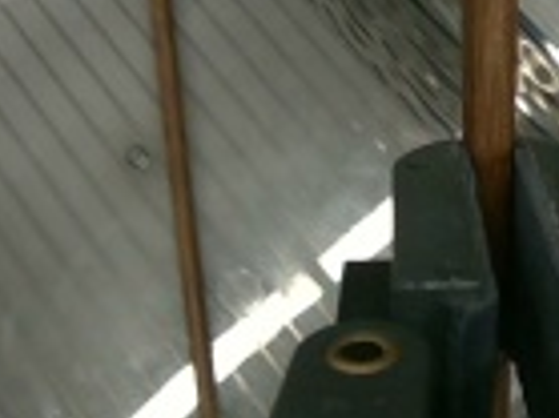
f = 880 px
the spot at pixel (x=38, y=190) z distance from camera ... 0.282m.
the spot at pixel (x=376, y=383) z distance from camera ... 0.066m.
the spot at pixel (x=548, y=331) z distance from camera ... 0.078m.
the spot at pixel (x=488, y=106) z distance from camera ... 0.086m.
